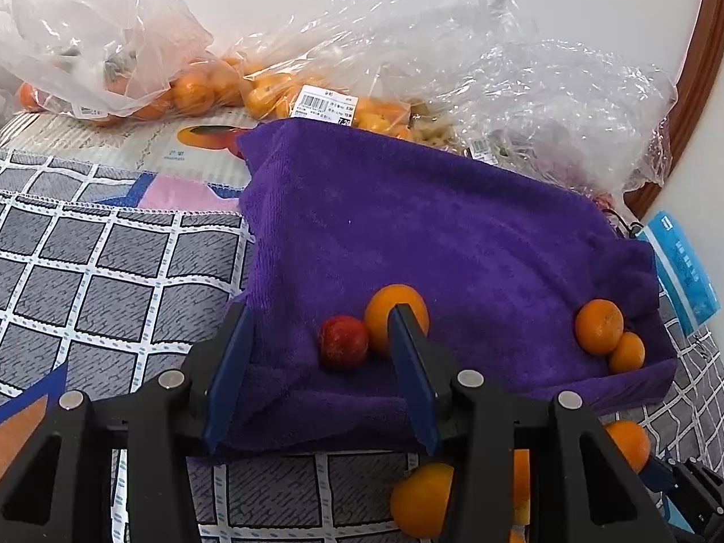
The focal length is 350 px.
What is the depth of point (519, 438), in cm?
6.2
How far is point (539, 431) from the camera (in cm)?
6.0
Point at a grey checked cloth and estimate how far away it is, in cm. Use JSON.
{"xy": [40, 272], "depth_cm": 14.7}
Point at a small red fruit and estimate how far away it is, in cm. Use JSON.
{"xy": [342, 340], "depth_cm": 14.3}
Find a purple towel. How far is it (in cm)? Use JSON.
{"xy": [440, 226], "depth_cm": 25.0}
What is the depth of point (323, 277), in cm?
18.8
